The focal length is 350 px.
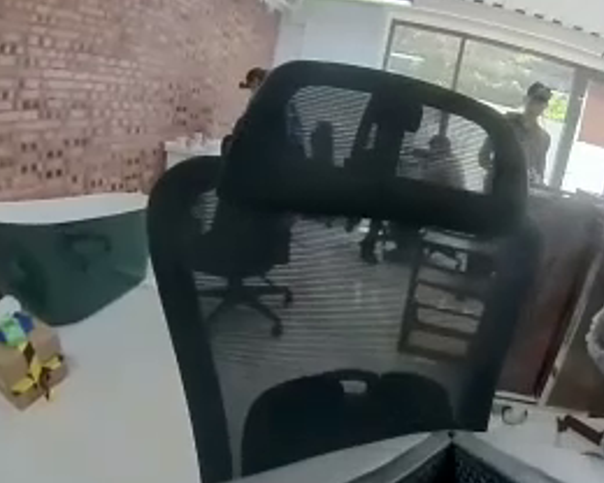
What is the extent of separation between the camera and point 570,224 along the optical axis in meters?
0.919

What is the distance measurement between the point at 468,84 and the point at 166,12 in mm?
3103

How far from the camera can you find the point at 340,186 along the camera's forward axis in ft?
1.173

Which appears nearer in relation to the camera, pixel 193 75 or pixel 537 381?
pixel 537 381

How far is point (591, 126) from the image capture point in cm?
300.5

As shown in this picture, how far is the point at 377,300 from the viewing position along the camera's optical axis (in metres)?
0.401

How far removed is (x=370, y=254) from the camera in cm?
38.6

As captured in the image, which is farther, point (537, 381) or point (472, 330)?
point (537, 381)

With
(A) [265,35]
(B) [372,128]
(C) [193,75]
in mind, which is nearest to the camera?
(B) [372,128]

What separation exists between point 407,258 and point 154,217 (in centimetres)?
28.2

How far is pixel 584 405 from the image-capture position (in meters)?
1.026

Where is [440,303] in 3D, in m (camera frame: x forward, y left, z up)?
(0.400, -0.163, -0.077)

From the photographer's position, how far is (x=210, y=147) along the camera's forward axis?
308.3cm

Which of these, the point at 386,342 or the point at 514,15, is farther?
the point at 514,15

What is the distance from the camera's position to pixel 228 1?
320.3 centimetres

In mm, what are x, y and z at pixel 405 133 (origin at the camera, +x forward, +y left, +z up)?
(346, -101, 114)

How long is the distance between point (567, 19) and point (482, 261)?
3.966m

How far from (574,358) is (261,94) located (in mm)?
1353

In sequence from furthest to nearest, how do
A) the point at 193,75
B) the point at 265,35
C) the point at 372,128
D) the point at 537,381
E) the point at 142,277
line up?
the point at 265,35 > the point at 193,75 > the point at 142,277 > the point at 537,381 > the point at 372,128

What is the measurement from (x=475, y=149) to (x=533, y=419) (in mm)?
1408

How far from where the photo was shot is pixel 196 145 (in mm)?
3115

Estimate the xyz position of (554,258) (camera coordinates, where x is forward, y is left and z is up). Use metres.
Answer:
(0.975, -0.839, -0.060)

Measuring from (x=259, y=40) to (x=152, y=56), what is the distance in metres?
1.589
